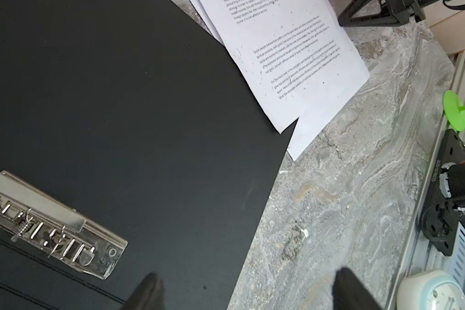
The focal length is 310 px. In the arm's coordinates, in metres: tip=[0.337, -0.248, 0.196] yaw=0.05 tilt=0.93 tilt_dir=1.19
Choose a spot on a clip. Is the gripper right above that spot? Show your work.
Clip: pixel (26, 217)
Spot straight below the gripper: (130, 255)
Error right in the image ≈ -0.072 m
Error up in the image ≈ 0.025 m
Image right, in the arm's axes = (cos(yaw), sin(yaw)) = (cos(0.05), sin(0.05)) = (0.999, 0.050)
Image up, in the arm's axes = (-sin(yaw), cos(yaw)) = (-0.050, 0.999)
Move = error right × image right + error up × image up = -0.072 × (0.999, 0.050) + 0.025 × (-0.050, 0.999) = (-0.073, 0.021) m
Target = tip + move = (0.337, -0.248) + (-0.073, 0.021) = (0.264, -0.227) m
Length of the move = √((-0.073)² + 0.021²) = 0.076 m
Lined up (within 0.02 m)? 0.076 ≥ 0.02, so no
